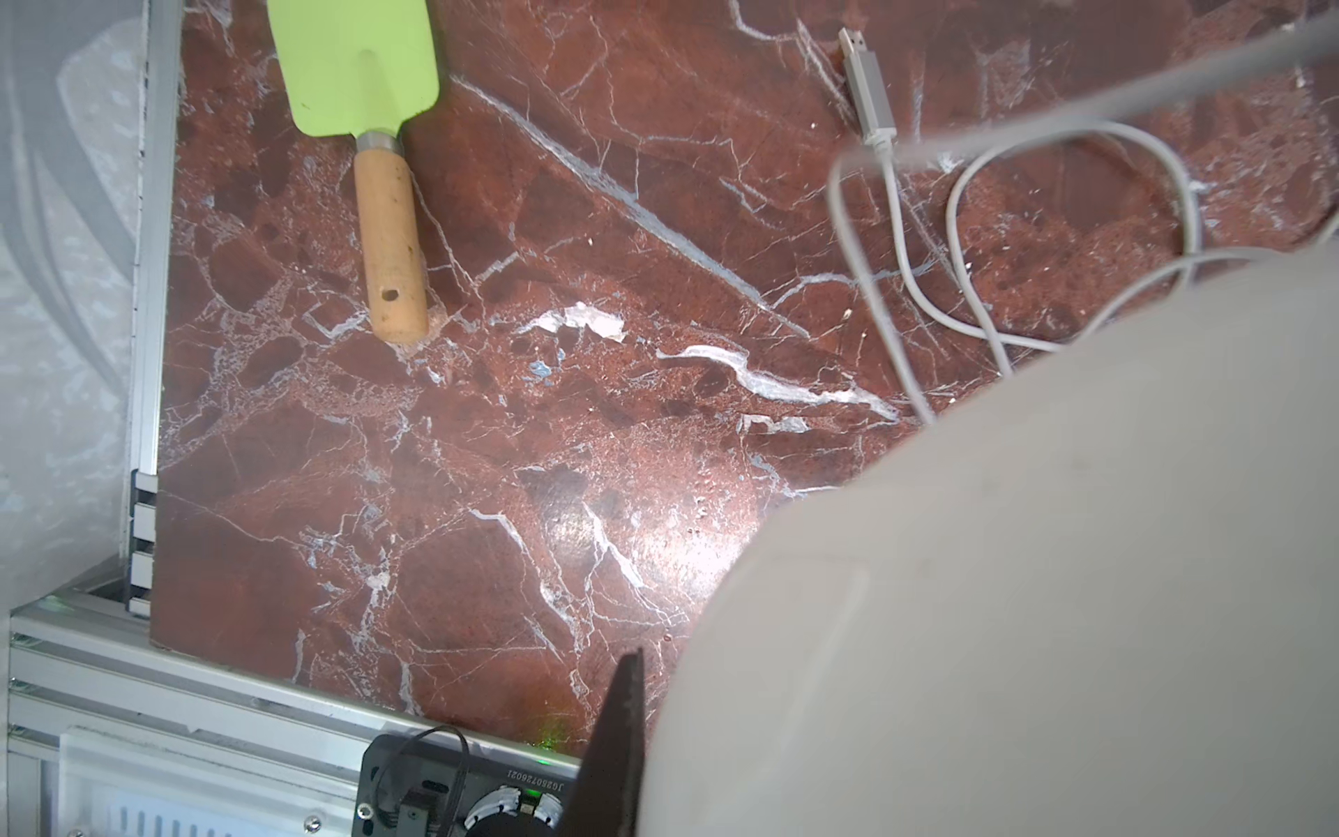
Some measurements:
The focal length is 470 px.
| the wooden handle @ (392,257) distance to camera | 21 cm |
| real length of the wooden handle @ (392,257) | 8 cm |
